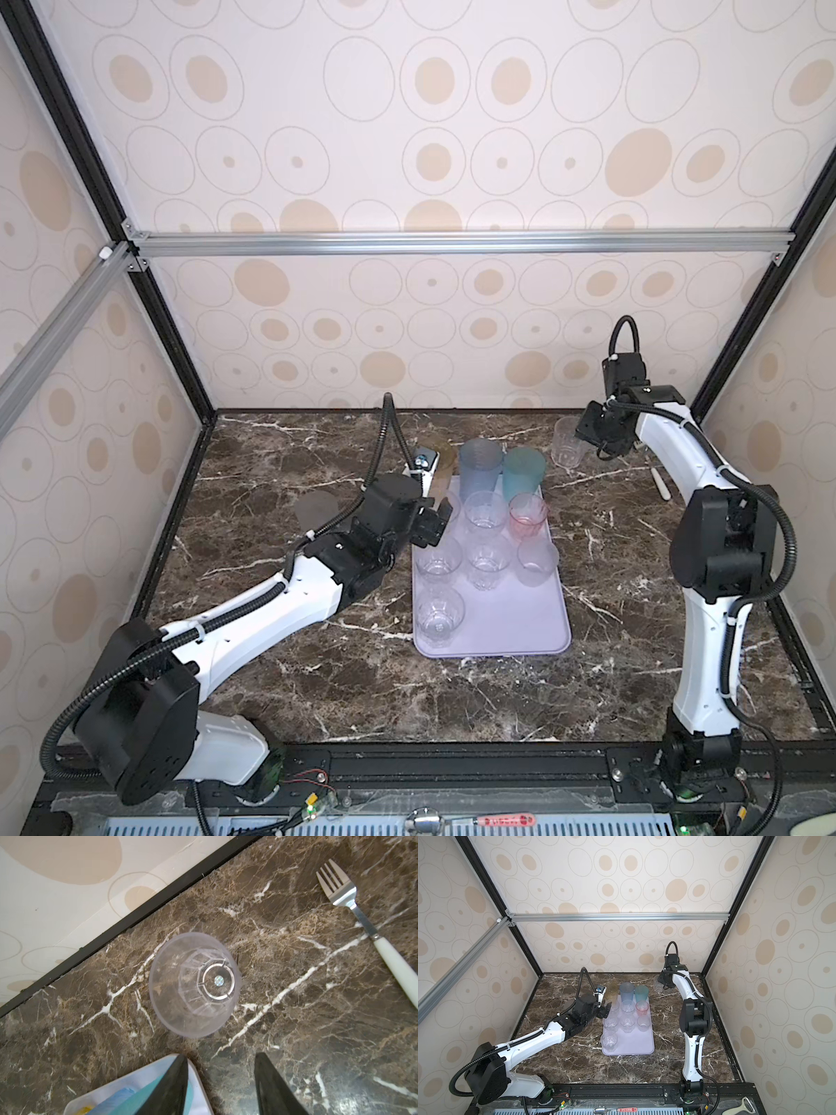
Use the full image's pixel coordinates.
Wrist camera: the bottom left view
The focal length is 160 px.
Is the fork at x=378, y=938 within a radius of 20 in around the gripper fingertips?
Yes

